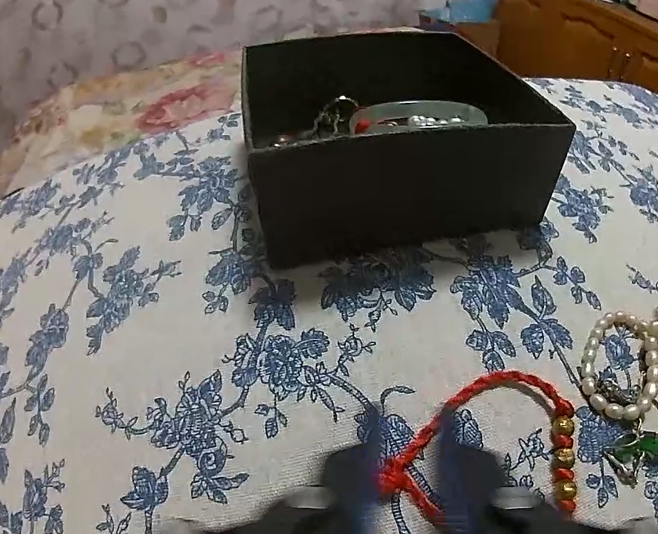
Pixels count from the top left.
Measured from the camera, the closer of the green-stone pendant at x=654, y=439 and the blue-flowered tablecloth at x=68, y=359 is the green-stone pendant.
The black box at x=406, y=173 is at a depth of 15 cm.
Point x=178, y=236 and the green-stone pendant at x=654, y=439 sit about 21 cm from each other.
The camera's distance to point x=159, y=207 is greater than its distance to point x=398, y=360 by 7 cm.
Depth-wise, point x=584, y=139 exceeds point x=388, y=232 by 8 cm.
Seen from the camera, point x=491, y=147 lies at a depth of 14 cm.
Point x=61, y=441 appears at a camera distance of 13 cm.
Measured in 3D, the distance from the black box at x=406, y=173 to the blue-flowered tablecloth at x=68, y=359 is 15 cm.
